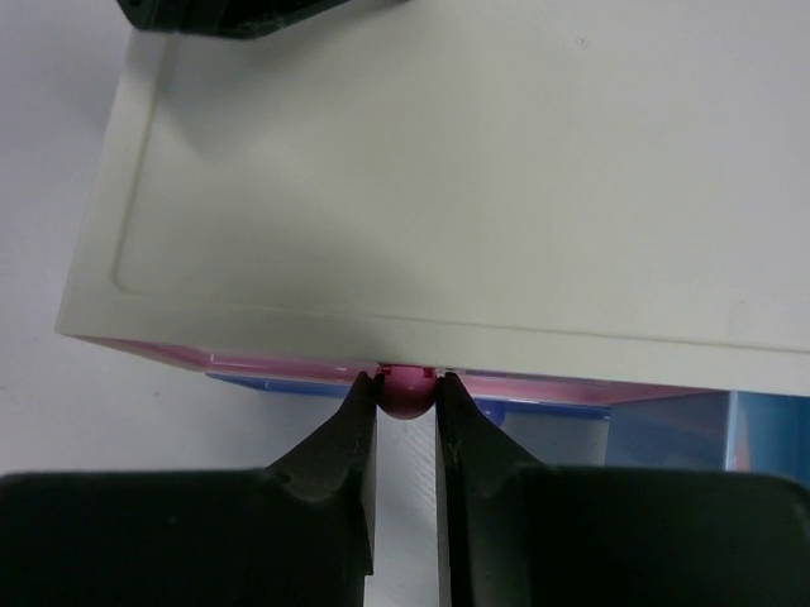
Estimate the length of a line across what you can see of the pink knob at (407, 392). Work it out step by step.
Actual size ~ 1.4 cm
Edge pixels: (380, 392), (433, 392)
Size in the image = 433 - 380 = 53 px
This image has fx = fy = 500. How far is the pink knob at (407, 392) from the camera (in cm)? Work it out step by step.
Distance from the camera = focal length * actual size / size in the image = 500 * 1.4 / 53 = 13.2 cm
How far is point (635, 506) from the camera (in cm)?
3.3
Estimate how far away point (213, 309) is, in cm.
10.6
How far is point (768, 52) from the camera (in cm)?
12.9
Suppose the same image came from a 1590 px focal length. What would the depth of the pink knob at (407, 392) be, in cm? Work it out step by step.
Distance from the camera = focal length * actual size / size in the image = 1590 * 1.4 / 53 = 42.0 cm
